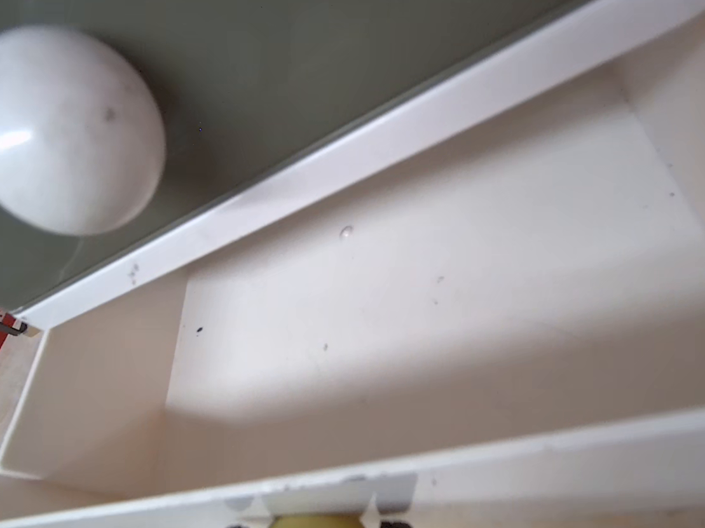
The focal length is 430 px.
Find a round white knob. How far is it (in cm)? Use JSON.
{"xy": [60, 130], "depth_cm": 6.3}
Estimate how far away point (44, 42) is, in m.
0.063
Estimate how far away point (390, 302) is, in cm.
13.7
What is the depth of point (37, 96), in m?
0.062
